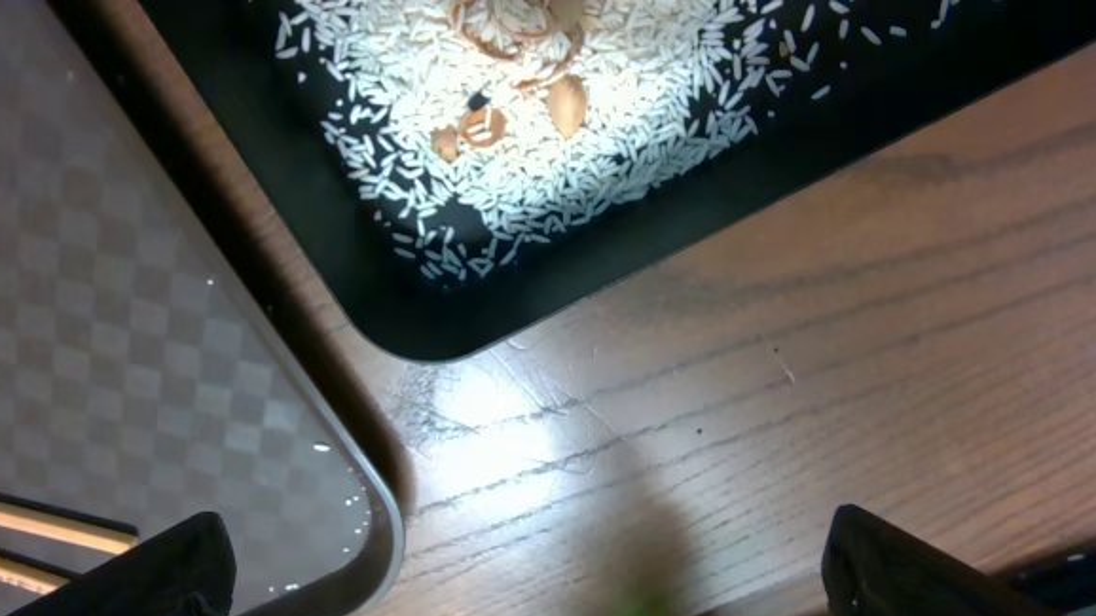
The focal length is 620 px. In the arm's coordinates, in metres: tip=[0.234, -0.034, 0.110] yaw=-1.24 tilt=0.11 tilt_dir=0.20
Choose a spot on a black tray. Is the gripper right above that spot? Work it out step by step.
Black tray: pixel (431, 323)
Going straight down, the gripper lands at: (512, 326)
Gap right in the image ≈ -0.025 m
Gap up in the image ≈ 0.007 m
Image right, in the arm's axes = (cos(yaw), sin(yaw)) = (cos(-1.24), sin(-1.24)) = (0.325, -0.946)
Image up, in the arm's axes = (-sin(yaw), cos(yaw)) = (0.946, 0.325)
Move = gap right · image right + gap up · image up = -0.025 · (0.325, -0.946) + 0.007 · (0.946, 0.325) = (-0.002, 0.026) m
Goal = tip + move = (0.234, -0.034) + (-0.002, 0.026) = (0.232, -0.008) m
Length of the move = √((-0.002)² + 0.026²) = 0.026 m
Lined up (within 0.02 m)? 0.026 ≥ 0.02, so no
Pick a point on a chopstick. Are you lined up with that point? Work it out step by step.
Chopstick: pixel (63, 524)
Going straight down, the gripper lands at: (512, 326)
Gap right in the image ≈ -0.176 m
Gap up in the image ≈ -0.082 m
Image right, in the arm's axes = (cos(yaw), sin(yaw)) = (cos(-1.24), sin(-1.24)) = (0.325, -0.946)
Image up, in the arm's axes = (-sin(yaw), cos(yaw)) = (0.946, 0.325)
Move = gap right · image right + gap up · image up = -0.176 · (0.325, -0.946) + (-0.082) · (0.946, 0.325) = (-0.135, 0.140) m
Goal = tip + move = (0.234, -0.034) + (-0.135, 0.140) = (0.099, 0.106) m
Length of the move = √((-0.135)² + 0.140²) = 0.194 m
Lined up (within 0.02 m)? 0.194 ≥ 0.02, so no
